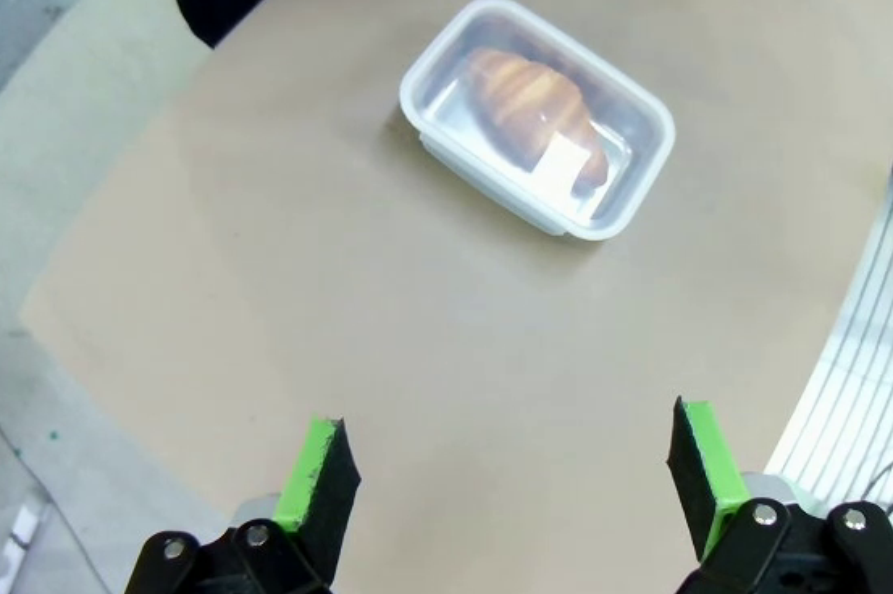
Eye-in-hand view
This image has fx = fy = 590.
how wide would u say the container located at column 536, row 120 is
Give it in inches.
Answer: ~5.4 inches
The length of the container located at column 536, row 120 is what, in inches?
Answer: ~7.7 inches
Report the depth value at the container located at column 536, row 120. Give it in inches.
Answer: ~17.2 inches
